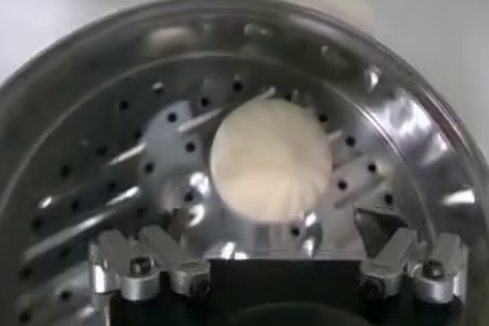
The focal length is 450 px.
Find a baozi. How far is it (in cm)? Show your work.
Pixel: (272, 163)
Endpoints: (216, 133), (329, 189)
Size in pixels = √((329 − 216)² + (189 − 133)²) = 126 px
Actual size ≈ 7.4 cm
Distance from the camera = focal length × actual size / size in pixels = 450 × 7.4 / 126 = 26.4 cm
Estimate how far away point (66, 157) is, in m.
0.28
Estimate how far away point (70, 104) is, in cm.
27.9
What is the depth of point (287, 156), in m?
0.25
